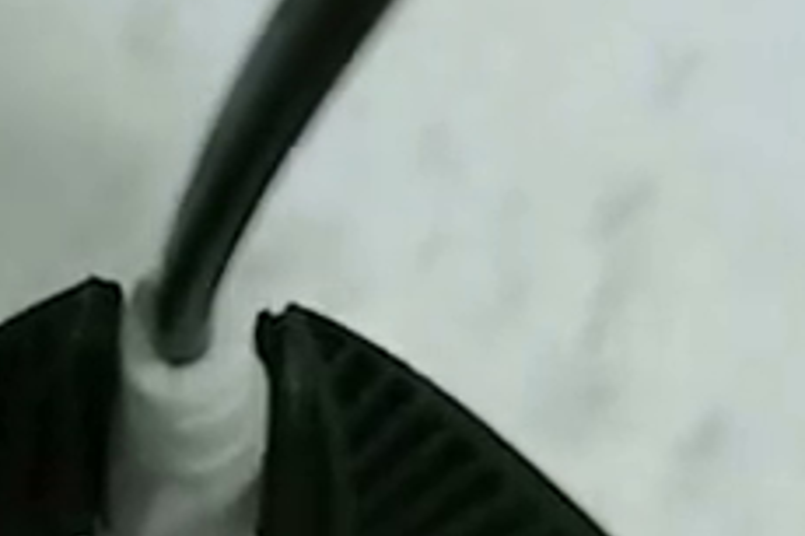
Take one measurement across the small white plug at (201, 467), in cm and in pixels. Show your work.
True span: about 1.2 cm
Edges: (110, 467), (260, 467)
Span in the image = 260 - 110 = 150 px
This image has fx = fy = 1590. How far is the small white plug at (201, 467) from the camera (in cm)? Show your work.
Depth = focal length * true span / span in the image = 1590 * 1.2 / 150 = 12.7 cm
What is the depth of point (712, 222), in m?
0.180
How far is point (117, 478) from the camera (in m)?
0.127
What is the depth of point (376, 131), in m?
0.181
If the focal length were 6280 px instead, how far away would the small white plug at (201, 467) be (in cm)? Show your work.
Depth = focal length * true span / span in the image = 6280 * 1.2 / 150 = 50.2 cm
